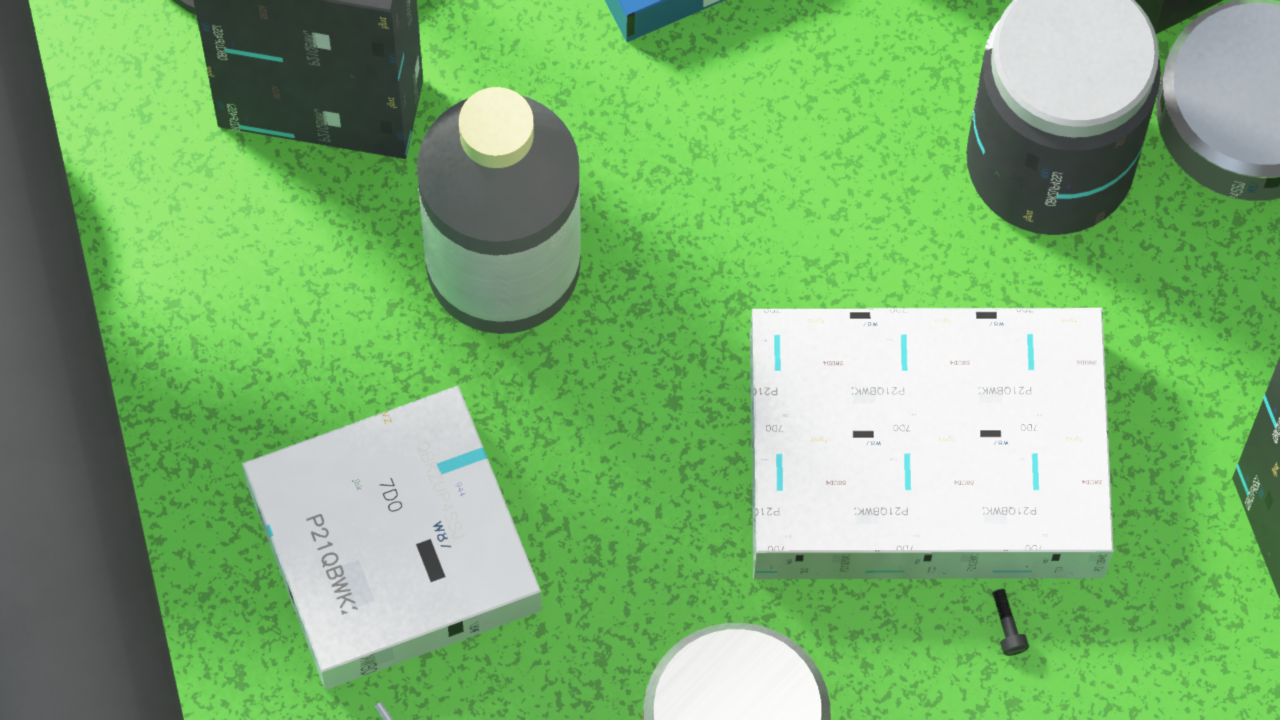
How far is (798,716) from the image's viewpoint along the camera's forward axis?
178.7 cm

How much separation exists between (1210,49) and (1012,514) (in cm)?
23.4

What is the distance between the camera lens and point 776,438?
75.06 inches

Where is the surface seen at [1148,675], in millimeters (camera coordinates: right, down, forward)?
(214, 133, 1909)

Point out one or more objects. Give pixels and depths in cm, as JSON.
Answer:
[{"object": "jar", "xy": [1062, 111], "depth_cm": 187.3}, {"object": "bottle", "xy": [500, 211], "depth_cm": 185.6}]

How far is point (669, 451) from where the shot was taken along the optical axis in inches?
76.51

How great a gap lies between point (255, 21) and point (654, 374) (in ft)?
0.765

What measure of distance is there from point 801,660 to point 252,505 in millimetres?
273

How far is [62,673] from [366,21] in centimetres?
38.2

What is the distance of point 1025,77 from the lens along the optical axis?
73.95 inches

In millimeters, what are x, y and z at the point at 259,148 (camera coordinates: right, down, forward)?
(-167, -93, 1992)

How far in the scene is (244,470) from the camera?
1.914 m

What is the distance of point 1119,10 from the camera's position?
6.200ft

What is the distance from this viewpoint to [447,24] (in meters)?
2.014

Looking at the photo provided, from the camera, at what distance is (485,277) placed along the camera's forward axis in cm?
190.2
